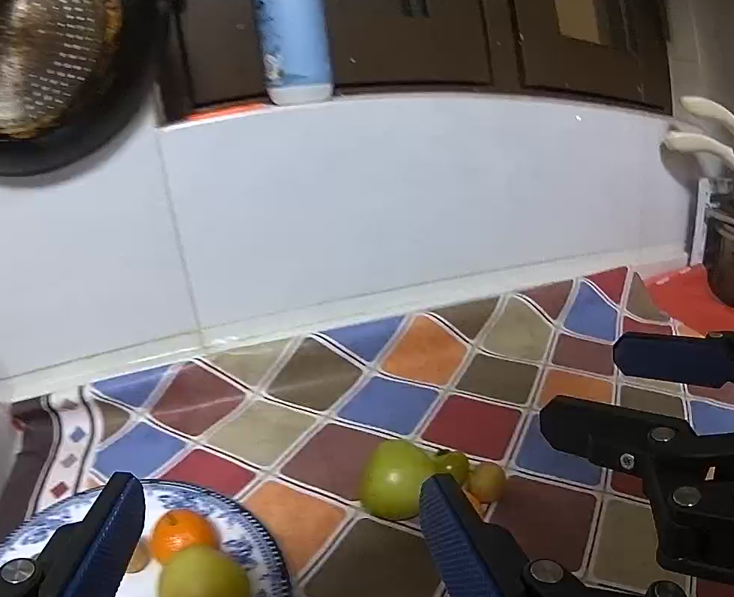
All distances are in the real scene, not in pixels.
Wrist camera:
Input: dist pixel (265,324) to pixel (236,11)?
Output: roughly 31.3 centimeters
Input: distance camera pixel (43,190)
Output: Estimated at 30.8 centimeters.
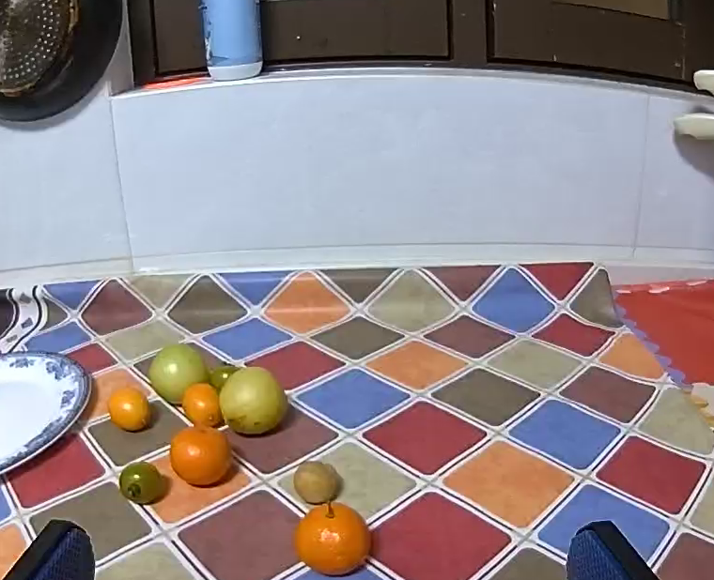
Input: dist pixel (297,83) to pixel (551,172)?
Output: roughly 28.6 centimeters
Input: distance camera pixel (607,191)
Output: Estimated at 61.5 centimeters.
